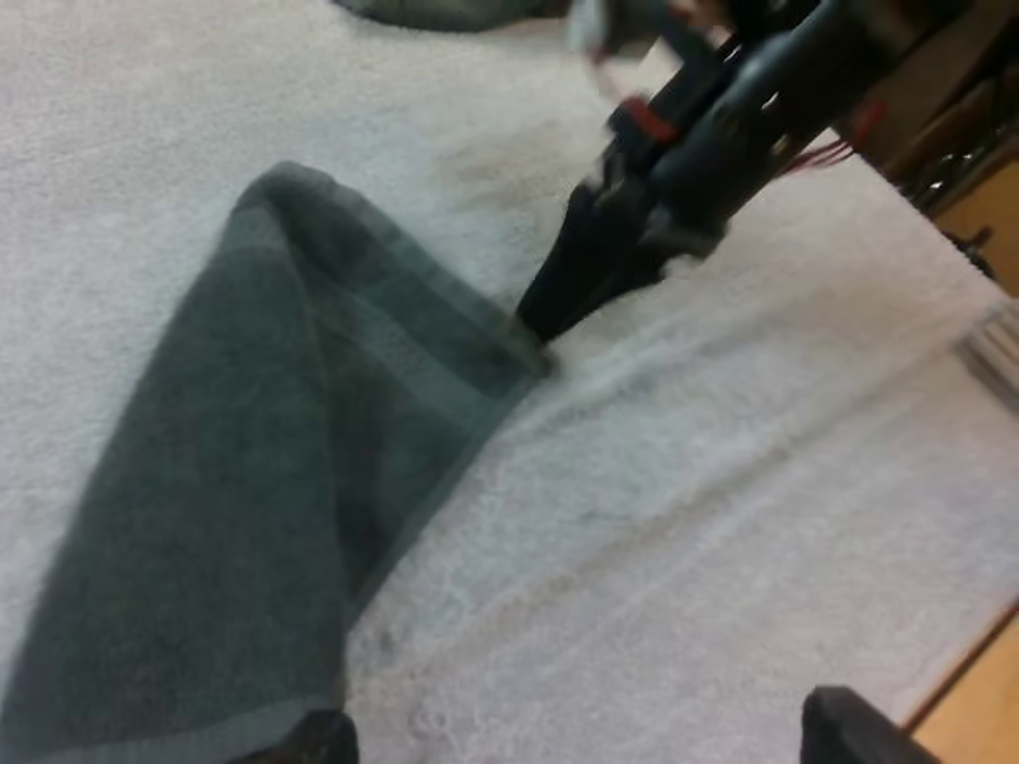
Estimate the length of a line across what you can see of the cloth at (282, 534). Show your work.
Real size ≈ 11.4 cm
Edge pixels: (113, 440), (376, 587)
Size in the image = √((376 - 113)² + (587 - 440)²) = 301 px
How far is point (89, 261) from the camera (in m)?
0.429
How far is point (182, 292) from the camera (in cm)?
43.4
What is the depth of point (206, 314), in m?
0.398
